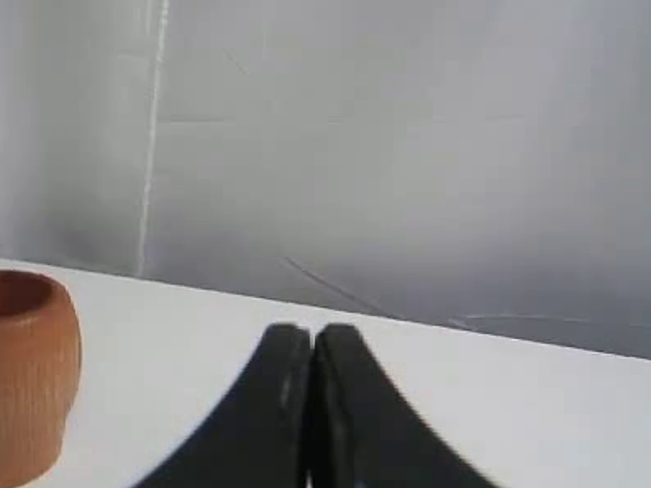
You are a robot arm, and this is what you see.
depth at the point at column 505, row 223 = 81.5 centimetres
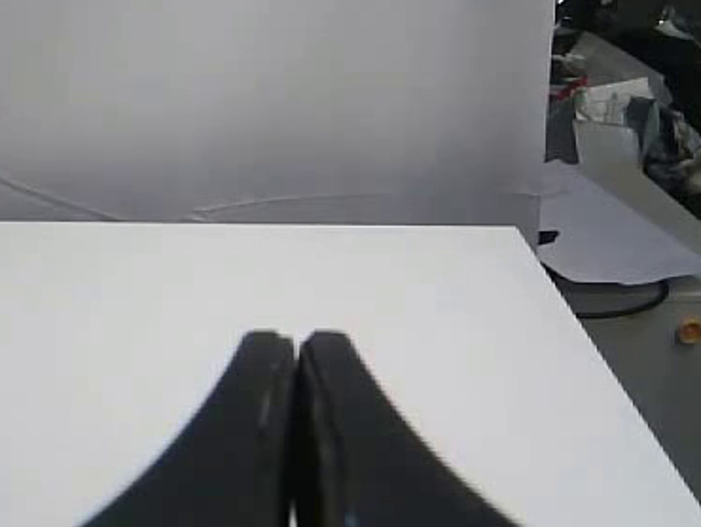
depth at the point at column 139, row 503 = 7.6 centimetres
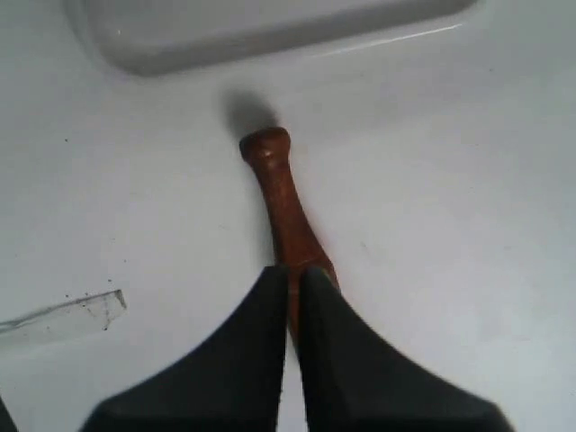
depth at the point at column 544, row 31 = 20.2 centimetres
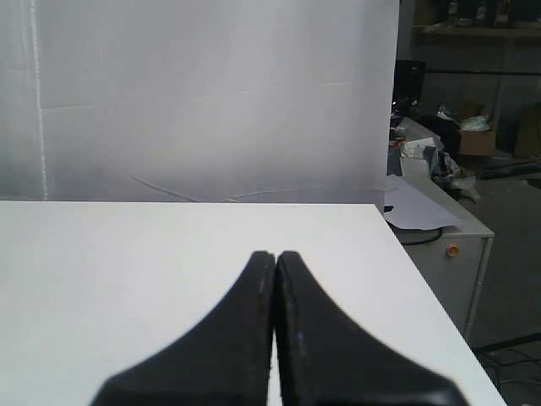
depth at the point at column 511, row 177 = 353.5 centimetres
